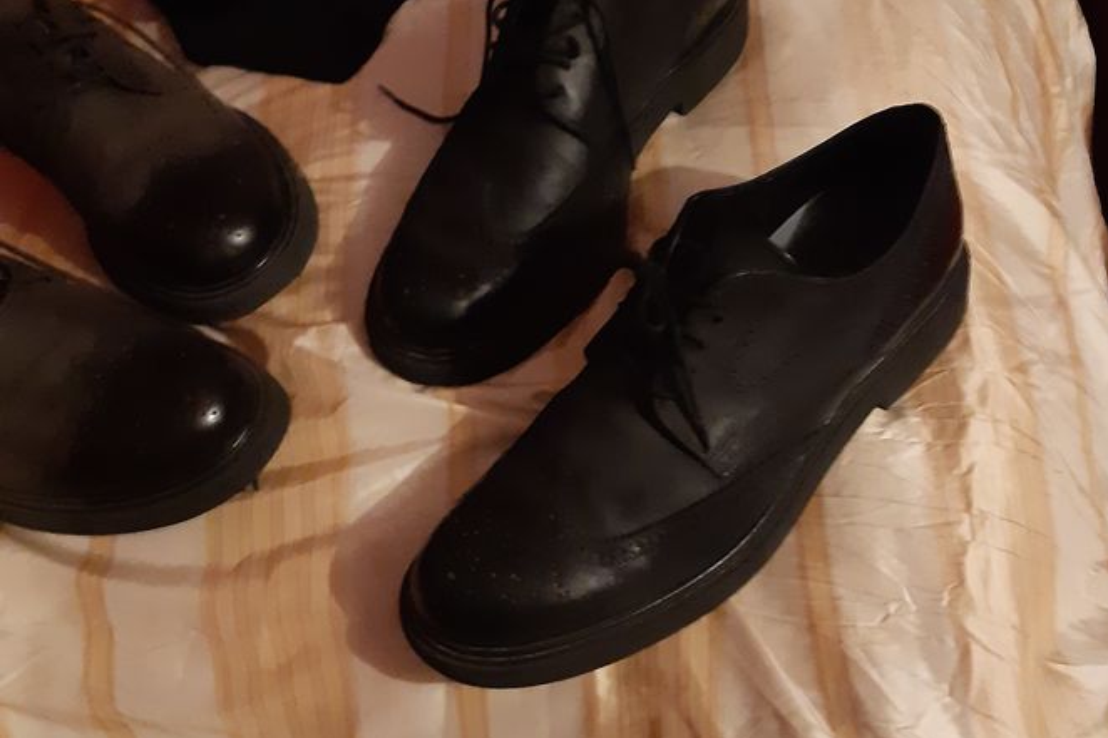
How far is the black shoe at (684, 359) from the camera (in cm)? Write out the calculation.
Opposite edges: (937, 114), (461, 684)
Physical size across the view ≈ 30.4 cm
Size in the image = √((937 − 461)² + (684 − 114)²) = 743 px
Focal length ≈ 1260 px
Depth = focal length × physical size ÷ size in the image = 1260 × 30.4 ÷ 743 = 51.6 cm
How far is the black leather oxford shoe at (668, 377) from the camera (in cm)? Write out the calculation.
Opposite edges: (941, 115), (464, 686)
Physical size across the view ≈ 30.4 cm
Size in the image = √((941 − 464)² + (686 − 115)²) = 744 px
Depth = focal length × physical size ÷ size in the image = 1260 × 30.4 ÷ 744 = 51.5 cm
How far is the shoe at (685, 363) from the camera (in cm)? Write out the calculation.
Opposite edges: (943, 119), (466, 686)
Physical size across the view ≈ 30.3 cm
Size in the image = √((943 − 466)² + (686 − 119)²) = 741 px
Depth = focal length × physical size ÷ size in the image = 1260 × 30.3 ÷ 741 = 51.5 cm
